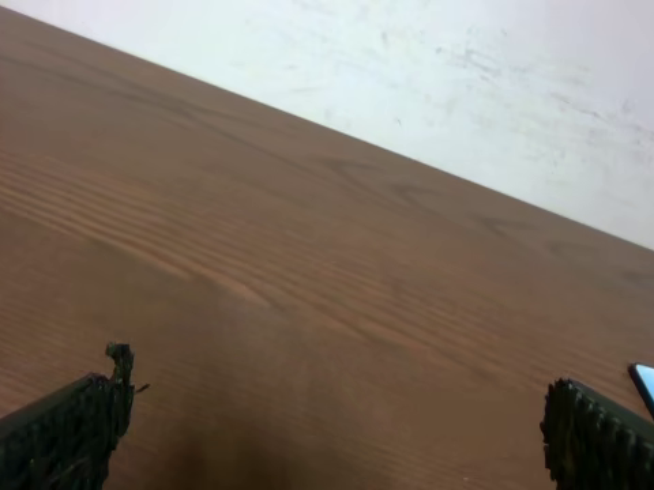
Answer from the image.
From the viewpoint of this photo, the spot at (70, 198) is 346 mm away.
Relative to the camera, the spot at (15, 298) sits at a depth of 264 mm.
Comparing how far the spot at (345, 347) and the spot at (587, 142) are from the camera, the nearer is the spot at (345, 347).
Seen from the camera, the spot at (621, 296) lies at a depth of 490 mm.
The distance from the camera to the spot at (489, 76) is 527 mm.
The range from the camera to the spot at (230, 287) is 324 mm.
